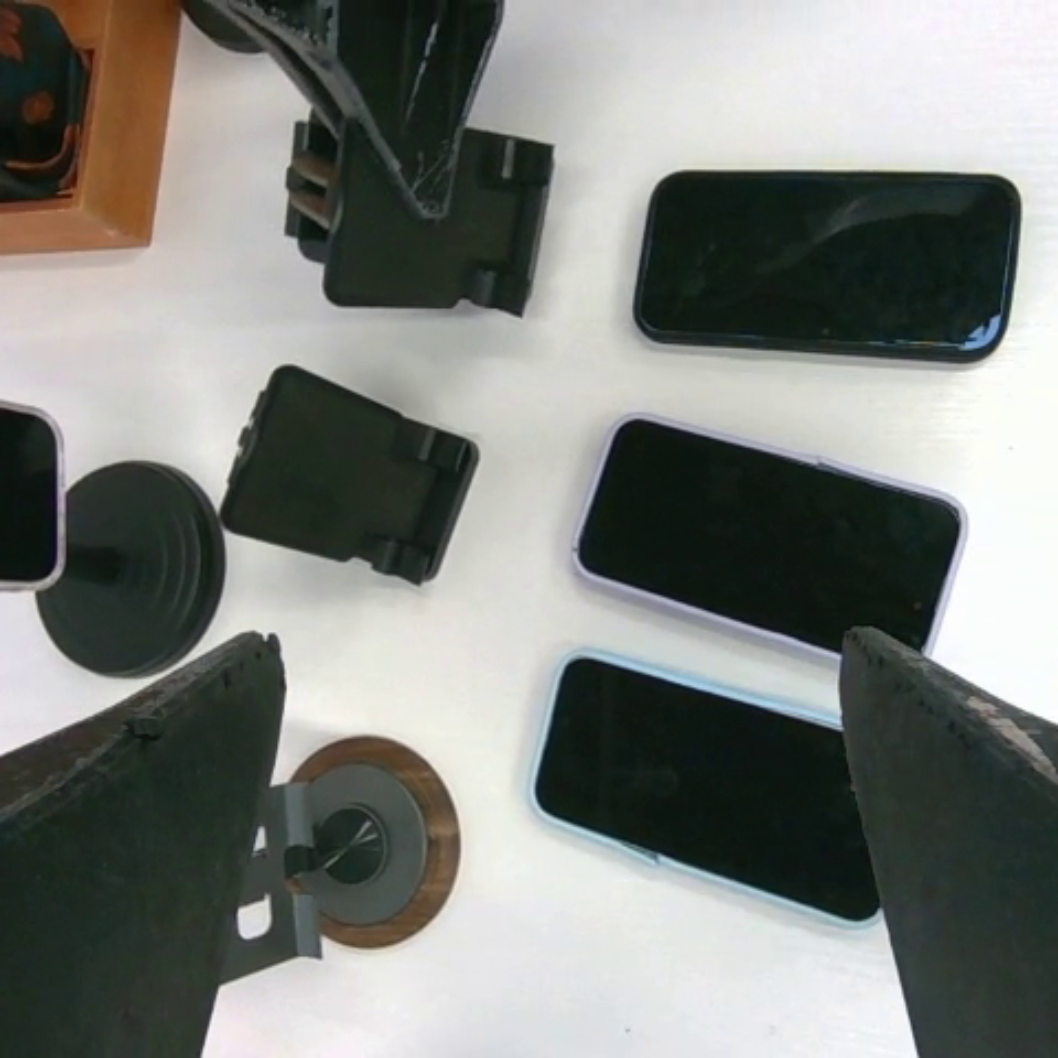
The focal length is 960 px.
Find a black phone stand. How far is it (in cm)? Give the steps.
Pixel: (351, 479)
Opposite edges: (321, 556), (376, 401)
Span in the image = √((376 - 321)² + (556 - 401)²) = 164 px
Actual span ≈ 6.9 cm
Depth = focal length × actual span / span in the image = 960 × 6.9 / 164 = 40.4 cm
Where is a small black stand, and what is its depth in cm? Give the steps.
Pixel: (131, 605)
Opposite edges: (105, 675), (167, 468)
Span in the image = √((167 - 105)² + (675 - 468)²) = 216 px
Actual span ≈ 10.9 cm
Depth = focal length × actual span / span in the image = 960 × 10.9 / 216 = 48.4 cm
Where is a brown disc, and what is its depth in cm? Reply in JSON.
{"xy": [371, 750], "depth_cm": 43.8}
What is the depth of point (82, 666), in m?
0.484
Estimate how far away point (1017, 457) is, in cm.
36.9
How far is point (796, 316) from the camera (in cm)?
39.3
